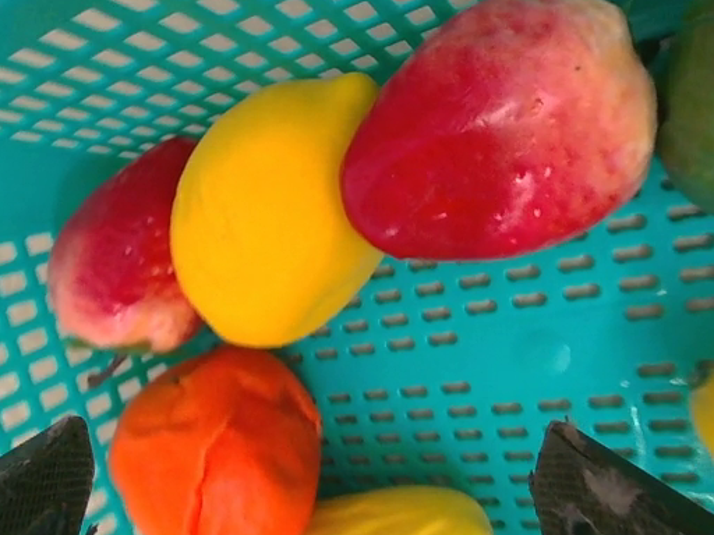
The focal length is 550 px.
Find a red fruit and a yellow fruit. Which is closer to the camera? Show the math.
Red fruit: at (505, 140), depth ≈ 11.1 cm
Yellow fruit: at (269, 258), depth ≈ 13.9 cm
Depths: 11.1 < 13.9
Closer: red fruit
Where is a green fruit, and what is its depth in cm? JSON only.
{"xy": [710, 133], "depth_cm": 10.5}
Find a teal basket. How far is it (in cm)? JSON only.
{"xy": [38, 59], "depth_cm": 12.4}
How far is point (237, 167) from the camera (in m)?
0.137
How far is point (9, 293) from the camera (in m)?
0.185
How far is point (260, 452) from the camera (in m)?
0.169
